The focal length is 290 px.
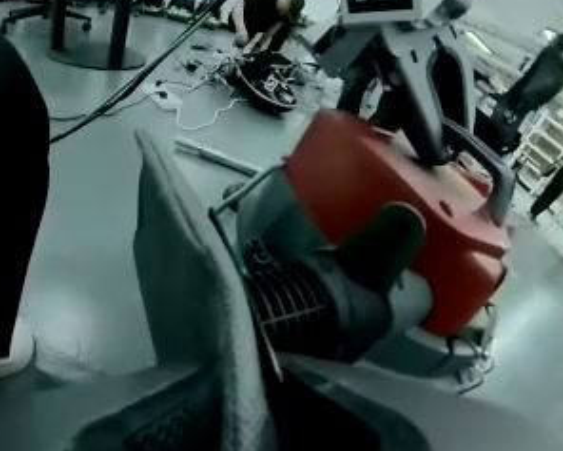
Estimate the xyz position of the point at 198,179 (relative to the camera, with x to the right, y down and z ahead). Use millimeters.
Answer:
(-250, -138, 836)

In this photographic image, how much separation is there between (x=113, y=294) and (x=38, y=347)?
0.165 metres

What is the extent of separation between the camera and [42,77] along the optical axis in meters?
0.923

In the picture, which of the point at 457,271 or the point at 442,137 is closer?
the point at 457,271

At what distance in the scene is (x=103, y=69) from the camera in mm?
1184

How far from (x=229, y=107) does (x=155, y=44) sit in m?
1.131

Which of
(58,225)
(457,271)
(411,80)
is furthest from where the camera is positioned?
(58,225)

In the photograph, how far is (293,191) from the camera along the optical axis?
228 mm

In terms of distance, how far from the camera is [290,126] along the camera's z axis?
1.465 metres

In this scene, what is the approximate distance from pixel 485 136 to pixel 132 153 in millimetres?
2024

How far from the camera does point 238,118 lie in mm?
1281

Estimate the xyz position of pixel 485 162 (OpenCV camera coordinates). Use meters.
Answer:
(0.175, -0.051, 0.216)

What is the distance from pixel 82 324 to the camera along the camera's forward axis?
423mm

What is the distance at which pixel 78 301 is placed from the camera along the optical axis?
0.446 m

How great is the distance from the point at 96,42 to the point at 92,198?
5.148ft

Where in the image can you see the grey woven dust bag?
[200, 280]

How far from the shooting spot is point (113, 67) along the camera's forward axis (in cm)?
121.6

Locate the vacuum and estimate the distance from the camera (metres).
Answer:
(387,187), 0.178 metres
